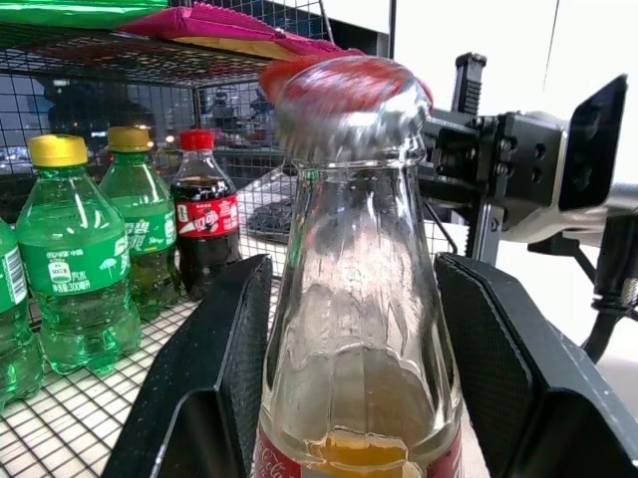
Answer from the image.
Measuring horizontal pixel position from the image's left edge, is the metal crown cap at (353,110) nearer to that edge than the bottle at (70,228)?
No
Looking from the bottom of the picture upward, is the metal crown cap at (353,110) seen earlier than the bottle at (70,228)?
No
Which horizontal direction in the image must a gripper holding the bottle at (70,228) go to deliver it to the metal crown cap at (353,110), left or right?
Right
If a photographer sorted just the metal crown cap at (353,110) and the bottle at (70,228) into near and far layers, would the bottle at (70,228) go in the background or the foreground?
The background
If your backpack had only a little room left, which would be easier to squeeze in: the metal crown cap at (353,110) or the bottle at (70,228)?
The metal crown cap
